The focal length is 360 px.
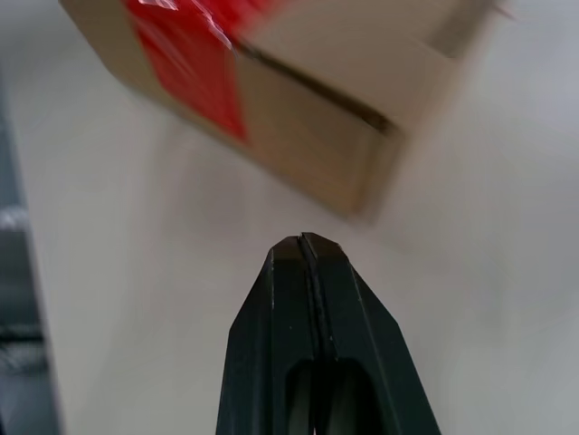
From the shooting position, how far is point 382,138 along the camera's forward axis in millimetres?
97

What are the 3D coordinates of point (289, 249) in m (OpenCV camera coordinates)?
(0.002, 0.008, 0.080)

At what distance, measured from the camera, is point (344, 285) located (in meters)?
0.07

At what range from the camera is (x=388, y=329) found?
6.2 cm

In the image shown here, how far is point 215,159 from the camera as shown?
169 mm

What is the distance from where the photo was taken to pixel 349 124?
0.10 m

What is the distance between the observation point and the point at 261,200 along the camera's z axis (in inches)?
6.20

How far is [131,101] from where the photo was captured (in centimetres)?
19.3

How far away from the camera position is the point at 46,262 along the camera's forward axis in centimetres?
15.7

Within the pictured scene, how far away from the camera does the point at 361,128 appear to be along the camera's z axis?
0.10 metres

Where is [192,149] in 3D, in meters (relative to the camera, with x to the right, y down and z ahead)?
(-0.043, -0.031, 0.173)

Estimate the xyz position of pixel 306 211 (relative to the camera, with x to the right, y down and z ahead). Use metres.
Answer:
(0.011, -0.001, 0.152)
